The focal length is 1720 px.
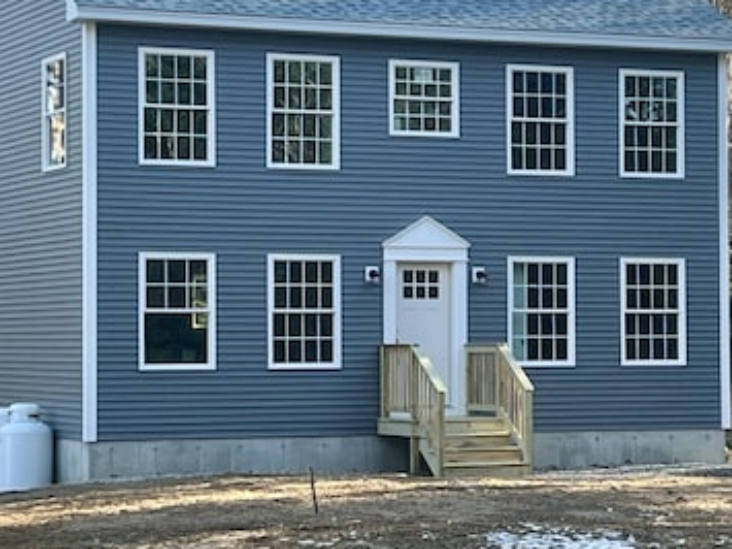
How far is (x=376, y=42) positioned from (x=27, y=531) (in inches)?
345

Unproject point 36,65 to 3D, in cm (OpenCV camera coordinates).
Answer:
(-422, -267, 2191)

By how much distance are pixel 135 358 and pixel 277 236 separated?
2349mm

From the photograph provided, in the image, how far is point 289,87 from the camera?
840 inches

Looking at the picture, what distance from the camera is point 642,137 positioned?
2294 cm

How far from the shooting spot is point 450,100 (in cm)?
2209

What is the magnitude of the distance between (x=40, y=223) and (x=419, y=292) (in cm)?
488

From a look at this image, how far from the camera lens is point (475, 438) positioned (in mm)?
20905

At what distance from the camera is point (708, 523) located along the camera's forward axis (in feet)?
49.8

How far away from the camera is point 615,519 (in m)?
15.3

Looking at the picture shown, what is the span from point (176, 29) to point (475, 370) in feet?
18.7

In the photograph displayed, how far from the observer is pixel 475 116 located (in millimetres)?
22151

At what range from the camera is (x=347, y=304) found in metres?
21.5

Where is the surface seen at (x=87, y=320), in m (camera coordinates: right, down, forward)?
(-3.25, 0.54, 20.06)

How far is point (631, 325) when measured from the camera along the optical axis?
22780mm

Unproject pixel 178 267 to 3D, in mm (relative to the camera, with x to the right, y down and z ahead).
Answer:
(-2265, -87, 20712)

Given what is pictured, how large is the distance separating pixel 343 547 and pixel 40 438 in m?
8.17

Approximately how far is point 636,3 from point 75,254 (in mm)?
8553
